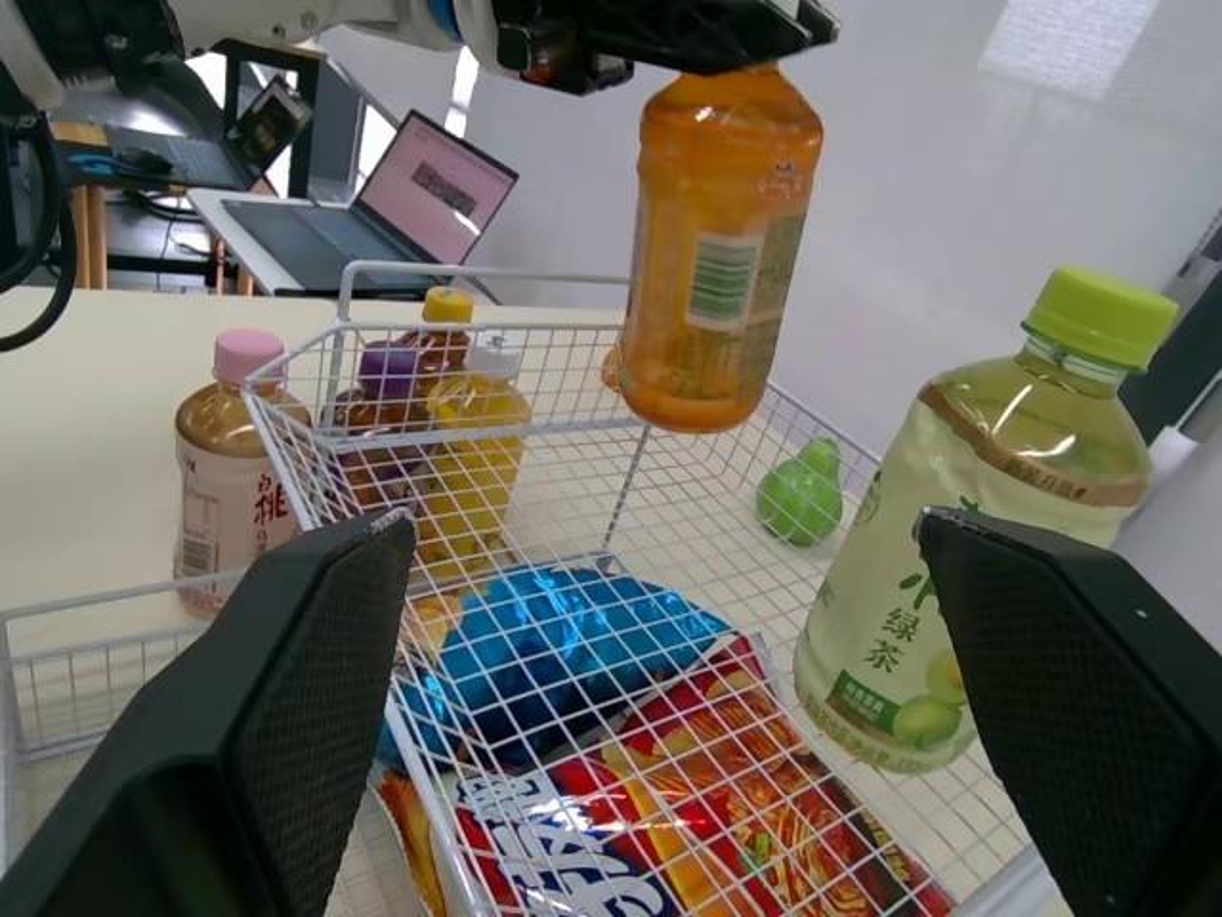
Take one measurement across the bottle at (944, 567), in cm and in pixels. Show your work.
Real size ≈ 15.1 cm
Opposite edges: (828, 734), (1139, 289)
Apparent size = √((1139 − 828)² + (734 − 289)²) = 543 px
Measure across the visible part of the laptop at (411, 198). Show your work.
Real size ≈ 34.9 cm
Opposite edges: (279, 263), (492, 159)
Apparent size = √((492 − 279)² + (263 − 159)²) = 237 px
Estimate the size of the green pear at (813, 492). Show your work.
Real size ≈ 7.1 cm
Opposite edges: (766, 524), (839, 475)
Apparent size = √((839 − 766)² + (524 − 475)²) = 88 px
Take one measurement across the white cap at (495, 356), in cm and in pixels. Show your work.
Real size ≈ 2.9 cm
Opposite edges: (468, 350), (520, 363)
Apparent size = √((520 − 468)² + (363 − 350)²) = 54 px
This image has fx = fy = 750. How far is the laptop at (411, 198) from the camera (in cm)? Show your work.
Distance from the camera = focal length × real size ÷ apparent size = 750 × 34.9 ÷ 237 = 110.4 cm
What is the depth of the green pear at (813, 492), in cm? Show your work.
Distance from the camera = focal length × real size ÷ apparent size = 750 × 7.1 ÷ 88 = 60.5 cm
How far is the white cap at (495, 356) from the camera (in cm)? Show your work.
Distance from the camera = focal length × real size ÷ apparent size = 750 × 2.9 ÷ 54 = 40.3 cm
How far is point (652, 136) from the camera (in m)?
0.24
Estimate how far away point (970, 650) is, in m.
0.09
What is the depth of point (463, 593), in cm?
31.6
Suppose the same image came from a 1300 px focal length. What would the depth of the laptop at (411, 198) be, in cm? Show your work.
Distance from the camera = focal length × real size ÷ apparent size = 1300 × 34.9 ÷ 237 = 191.4 cm
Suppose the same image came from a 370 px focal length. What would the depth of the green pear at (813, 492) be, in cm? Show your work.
Distance from the camera = focal length × real size ÷ apparent size = 370 × 7.1 ÷ 88 = 29.9 cm
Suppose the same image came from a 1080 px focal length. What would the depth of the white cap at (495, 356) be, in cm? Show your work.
Distance from the camera = focal length × real size ÷ apparent size = 1080 × 2.9 ÷ 54 = 58.0 cm
